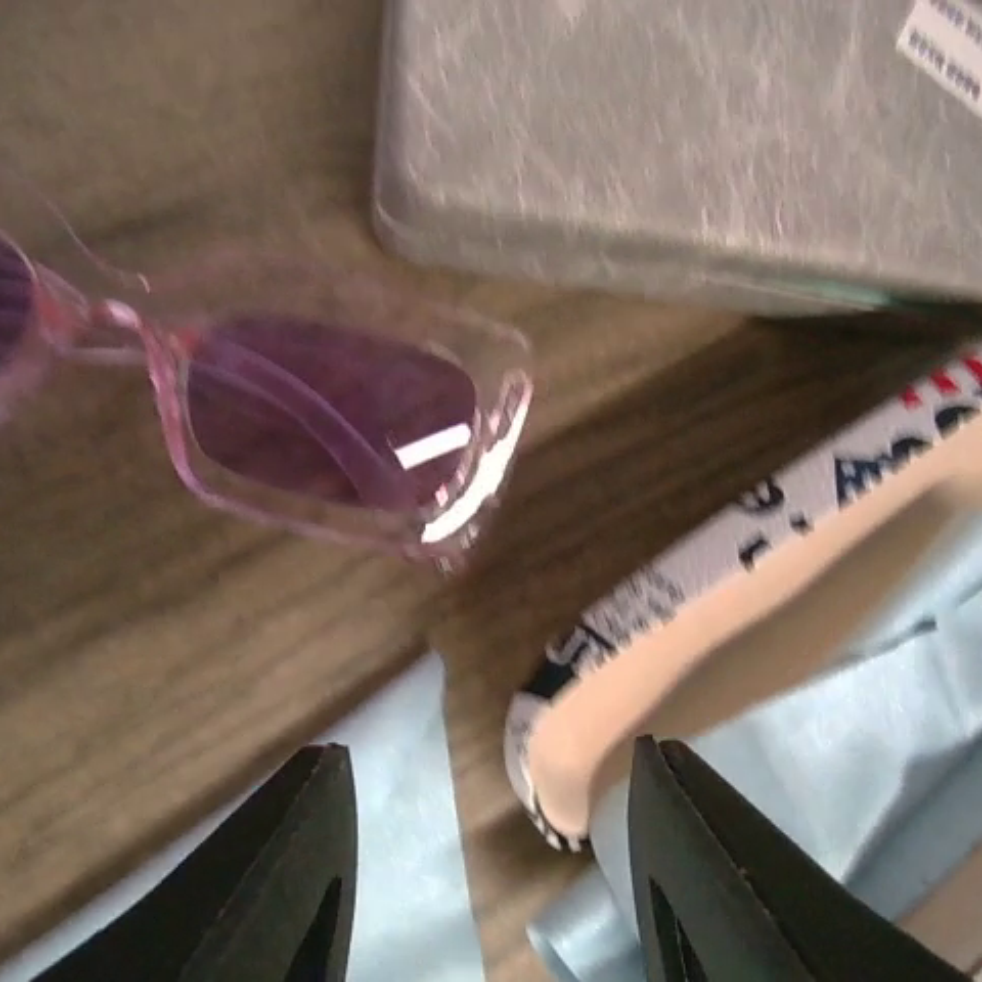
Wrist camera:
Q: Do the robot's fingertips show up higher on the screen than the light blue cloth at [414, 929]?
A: yes
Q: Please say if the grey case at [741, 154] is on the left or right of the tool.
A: right
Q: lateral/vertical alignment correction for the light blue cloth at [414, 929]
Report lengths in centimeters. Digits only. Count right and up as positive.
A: -1.6, -7.8
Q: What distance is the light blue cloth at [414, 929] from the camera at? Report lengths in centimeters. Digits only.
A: 16.4
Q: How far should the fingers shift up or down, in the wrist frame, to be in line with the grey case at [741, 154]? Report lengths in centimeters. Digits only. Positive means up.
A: +6.7
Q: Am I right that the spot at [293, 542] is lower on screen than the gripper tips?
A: no
